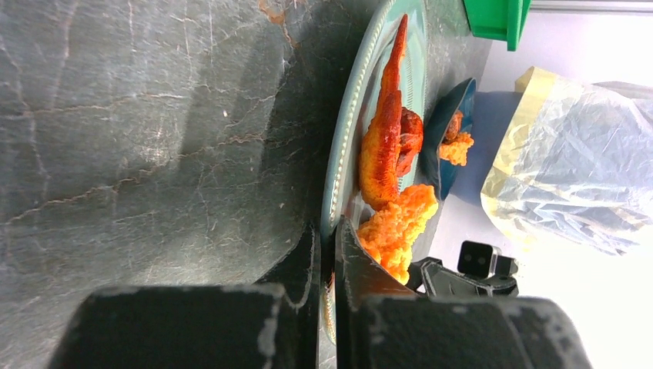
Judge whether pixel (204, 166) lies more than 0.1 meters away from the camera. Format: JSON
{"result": true}
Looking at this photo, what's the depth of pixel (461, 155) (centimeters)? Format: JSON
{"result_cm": 42.7}
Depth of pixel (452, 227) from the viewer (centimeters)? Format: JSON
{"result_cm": 72.2}
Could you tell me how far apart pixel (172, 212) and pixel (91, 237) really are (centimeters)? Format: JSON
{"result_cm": 2.6}
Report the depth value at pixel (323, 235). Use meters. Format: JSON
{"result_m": 0.128}
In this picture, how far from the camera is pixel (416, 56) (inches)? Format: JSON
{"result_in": 9.1}
